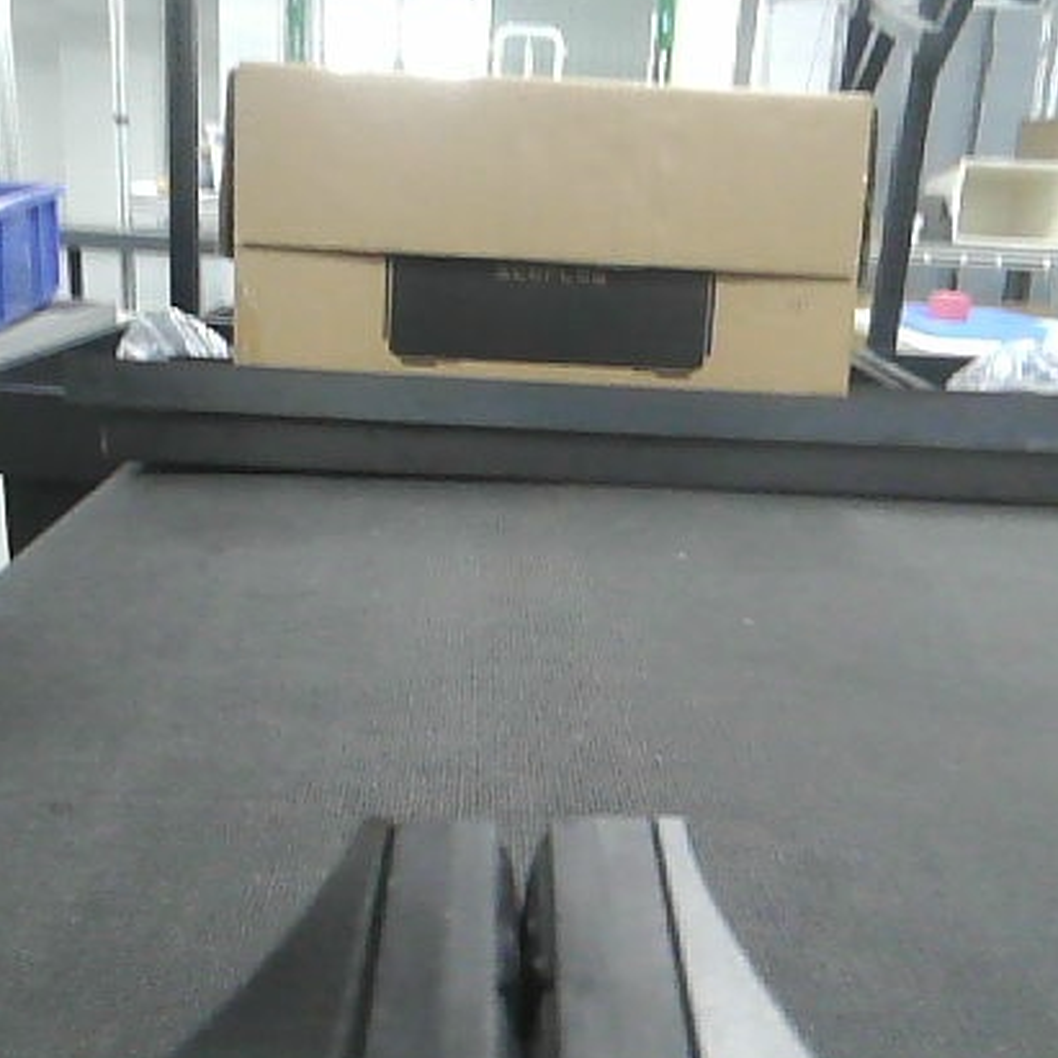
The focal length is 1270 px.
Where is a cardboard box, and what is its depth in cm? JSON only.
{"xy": [490, 225], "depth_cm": 90.9}
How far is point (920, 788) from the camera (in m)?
0.501
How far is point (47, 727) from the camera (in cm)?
52.4
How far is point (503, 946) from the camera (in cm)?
9.1
